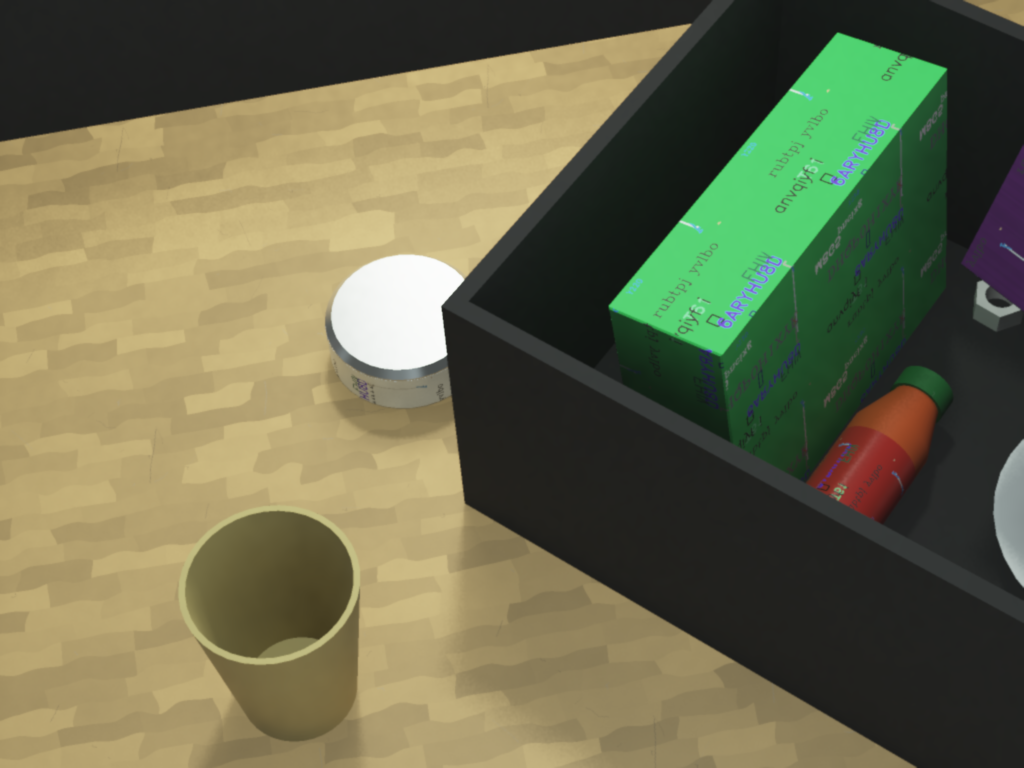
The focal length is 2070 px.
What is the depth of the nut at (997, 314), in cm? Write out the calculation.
Actual size ≈ 2.6 cm
Edge pixels: (974, 297), (1013, 325)
Apparent size = sqrt((1013 - 974)^2 + (325 - 297)^2) = 48 px
Depth = focal length * actual size / apparent size = 2070 * 2.6 / 48 = 112.1 cm
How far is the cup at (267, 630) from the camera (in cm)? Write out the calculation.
Actual size ≈ 7.8 cm
Edge pixels: (214, 666), (359, 571)
Apparent size = sqrt((359 - 214)^2 + (666 - 571)^2) = 173 px
Depth = focal length * actual size / apparent size = 2070 * 7.8 / 173 = 93.3 cm
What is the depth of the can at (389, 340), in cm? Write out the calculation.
Actual size ≈ 8.6 cm
Edge pixels: (381, 405), (401, 255)
Apparent size = sqrt((401 - 381)^2 + (405 - 255)^2) = 151 px
Depth = focal length * actual size / apparent size = 2070 * 8.6 / 151 = 117.9 cm
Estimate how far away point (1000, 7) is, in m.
1.273
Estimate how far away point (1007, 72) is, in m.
1.045
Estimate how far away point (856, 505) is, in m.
1.021
